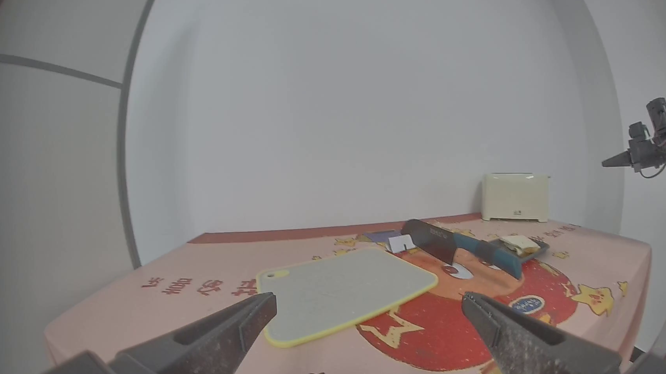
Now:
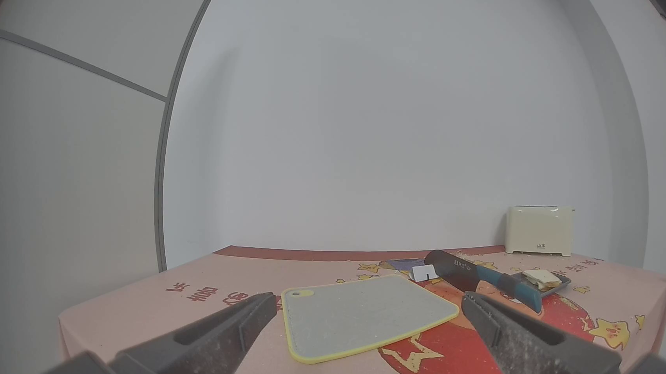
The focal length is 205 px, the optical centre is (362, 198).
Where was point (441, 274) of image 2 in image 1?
[418, 243]
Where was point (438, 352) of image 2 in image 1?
[418, 325]
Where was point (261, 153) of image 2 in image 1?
[226, 133]
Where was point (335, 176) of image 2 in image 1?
[305, 150]
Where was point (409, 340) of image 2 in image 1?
[388, 314]
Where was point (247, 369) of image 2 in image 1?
hidden
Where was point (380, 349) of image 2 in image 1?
[358, 326]
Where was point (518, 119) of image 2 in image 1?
[493, 87]
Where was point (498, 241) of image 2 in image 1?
[474, 209]
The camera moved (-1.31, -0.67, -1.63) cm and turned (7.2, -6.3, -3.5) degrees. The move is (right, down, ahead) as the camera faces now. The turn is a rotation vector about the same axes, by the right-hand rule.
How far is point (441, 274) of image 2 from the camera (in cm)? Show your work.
Match in image 1: (418, 243)
Lens distortion: small
Corrected for the turn = (418, 243) rotated by (-7.2, 6.3, 3.5) degrees = (442, 278)
Disparity in y = 278 - 274 = 4 px, too small to triangulate
Depth by eye ≈ 41.4 cm
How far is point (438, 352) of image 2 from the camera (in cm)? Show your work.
Match in image 1: (418, 325)
Lens distortion: too large to triangulate
Depth by eye ≈ 19.4 cm
